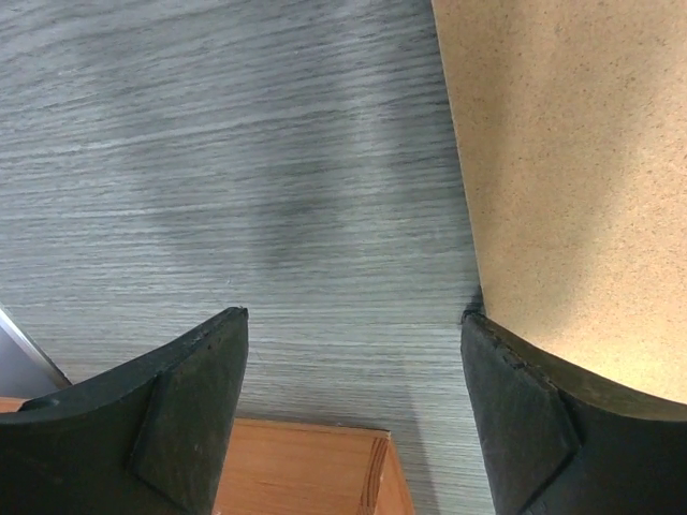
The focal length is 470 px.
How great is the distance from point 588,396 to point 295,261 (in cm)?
9.7

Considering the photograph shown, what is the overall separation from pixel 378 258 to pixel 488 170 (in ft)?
0.142

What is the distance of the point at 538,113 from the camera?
0.340 feet

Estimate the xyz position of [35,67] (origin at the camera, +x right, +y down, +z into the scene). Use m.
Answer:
(-0.085, -0.053, 0.131)

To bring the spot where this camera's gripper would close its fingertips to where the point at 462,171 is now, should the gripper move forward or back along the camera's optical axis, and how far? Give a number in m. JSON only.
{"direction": "back", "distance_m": 0.032}

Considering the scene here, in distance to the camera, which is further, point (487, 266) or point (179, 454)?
point (487, 266)

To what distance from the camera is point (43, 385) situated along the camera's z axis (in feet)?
0.976

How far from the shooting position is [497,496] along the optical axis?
111 millimetres

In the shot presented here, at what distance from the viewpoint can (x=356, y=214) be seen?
134 mm

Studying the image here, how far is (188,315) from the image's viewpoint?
18.3 centimetres

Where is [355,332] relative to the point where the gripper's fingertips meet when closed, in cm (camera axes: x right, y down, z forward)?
(0.1, 0.8, 1.6)

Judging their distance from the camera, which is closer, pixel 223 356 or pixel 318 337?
pixel 223 356

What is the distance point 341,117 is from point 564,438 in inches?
3.37

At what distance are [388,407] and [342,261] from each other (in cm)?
7.6

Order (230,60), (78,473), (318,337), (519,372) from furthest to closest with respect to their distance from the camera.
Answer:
(318,337) → (230,60) → (519,372) → (78,473)

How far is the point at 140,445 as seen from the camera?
0.078 meters

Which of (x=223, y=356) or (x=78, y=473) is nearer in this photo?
(x=78, y=473)

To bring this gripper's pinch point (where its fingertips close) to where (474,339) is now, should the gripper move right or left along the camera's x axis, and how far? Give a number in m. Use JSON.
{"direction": "right", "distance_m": 0.034}

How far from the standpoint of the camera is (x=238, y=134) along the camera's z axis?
5.02 inches

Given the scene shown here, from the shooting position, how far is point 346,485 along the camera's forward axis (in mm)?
184

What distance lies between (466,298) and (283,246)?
2.35 inches

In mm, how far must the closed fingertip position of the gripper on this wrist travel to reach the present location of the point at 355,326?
15

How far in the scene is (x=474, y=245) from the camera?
0.425 ft

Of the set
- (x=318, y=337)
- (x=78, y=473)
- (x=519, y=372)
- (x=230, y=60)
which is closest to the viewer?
(x=78, y=473)

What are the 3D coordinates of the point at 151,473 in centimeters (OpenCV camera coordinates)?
(-3.3, 3.8, 8.2)

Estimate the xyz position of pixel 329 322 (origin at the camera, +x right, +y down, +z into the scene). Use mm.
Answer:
(-5, 23, 165)
